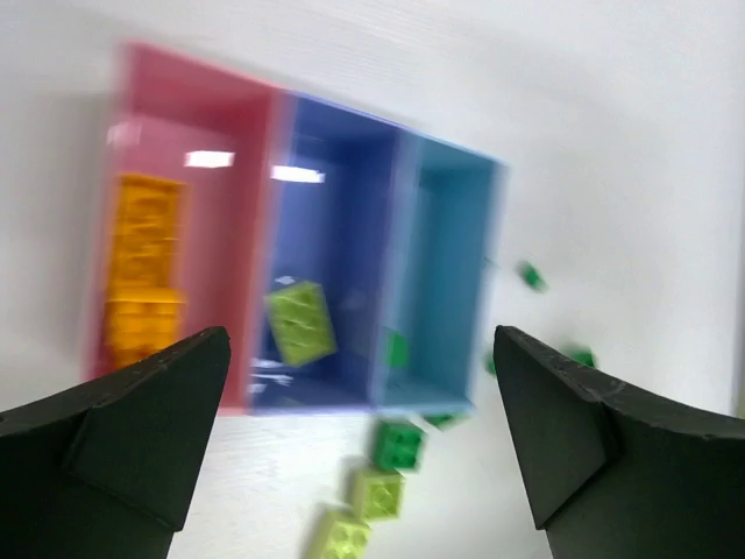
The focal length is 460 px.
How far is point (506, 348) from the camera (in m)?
0.13
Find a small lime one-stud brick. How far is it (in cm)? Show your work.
Position in the image: (298, 313)
Edges: (290, 286), (310, 362)
Size in the image = sqrt((310 - 290)**2 + (362 - 286)**2) = 79 px
Real size ~ 5.1 cm
Depth = focal length * real size / size in the image = 460 * 5.1 / 79 = 29.7 cm
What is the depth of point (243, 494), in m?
0.31
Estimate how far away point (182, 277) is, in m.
0.28
